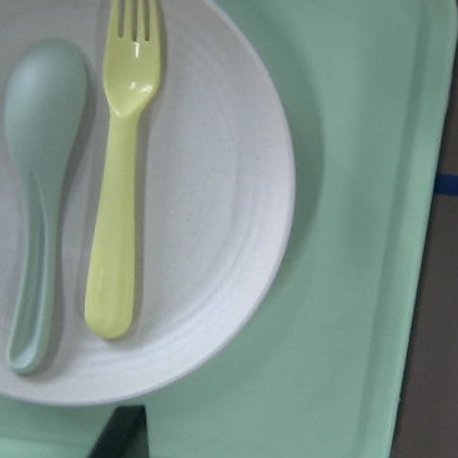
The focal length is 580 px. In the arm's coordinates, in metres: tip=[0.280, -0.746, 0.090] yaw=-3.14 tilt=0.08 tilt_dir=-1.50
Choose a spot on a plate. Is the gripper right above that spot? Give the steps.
Plate: pixel (215, 197)
Spot straight below the gripper: (307, 330)
Gap right in the image ~ -0.039 m
Gap up in the image ~ 0.060 m
Image right, in the arm's axes = (cos(yaw), sin(yaw)) = (cos(-3.14), sin(-3.14)) = (-1.000, -0.002)
Image up, in the arm's axes = (-sin(yaw), cos(yaw)) = (0.002, -1.000)
Move = gap right * image right + gap up * image up = -0.039 * (-1.000, -0.002) + 0.060 * (0.002, -1.000) = (0.039, -0.060) m
New position = tip + move = (0.280, -0.746) + (0.039, -0.060) = (0.319, -0.806) m
Length of the move = sqrt(0.039**2 + (-0.060)**2) = 0.072 m
Lined up (within 0.02 m)? 0.072 >= 0.02, so no
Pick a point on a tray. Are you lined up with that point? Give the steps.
Tray: pixel (287, 417)
Spot straight below the gripper: (307, 330)
Gap right in the image ~ -0.010 m
Gap up in the image ~ -0.041 m
Image right, in the arm's axes = (cos(yaw), sin(yaw)) = (cos(-3.14), sin(-3.14)) = (-1.000, -0.002)
Image up, in the arm's axes = (-sin(yaw), cos(yaw)) = (0.002, -1.000)
Move = gap right * image right + gap up * image up = -0.010 * (-1.000, -0.002) + (-0.041) * (0.002, -1.000) = (0.010, 0.041) m
New position = tip + move = (0.280, -0.746) + (0.010, 0.041) = (0.290, -0.705) m
Length of the move = sqrt(0.010**2 + 0.041**2) = 0.042 m
Lined up (within 0.02 m)? 0.042 >= 0.02, so no
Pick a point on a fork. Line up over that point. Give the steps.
Fork: pixel (131, 60)
Spot straight below the gripper: (307, 330)
Gap right in the image ~ -0.071 m
Gap up in the image ~ 0.118 m
Image right, in the arm's axes = (cos(yaw), sin(yaw)) = (cos(-3.14), sin(-3.14)) = (-1.000, -0.002)
Image up, in the arm's axes = (-sin(yaw), cos(yaw)) = (0.002, -1.000)
Move = gap right * image right + gap up * image up = -0.071 * (-1.000, -0.002) + 0.118 * (0.002, -1.000) = (0.071, -0.118) m
New position = tip + move = (0.280, -0.746) + (0.071, -0.118) = (0.351, -0.864) m
Length of the move = sqrt(0.071**2 + (-0.118)**2) = 0.138 m
Lined up before the move (within 0.02 m)? 0.138 >= 0.02, so no
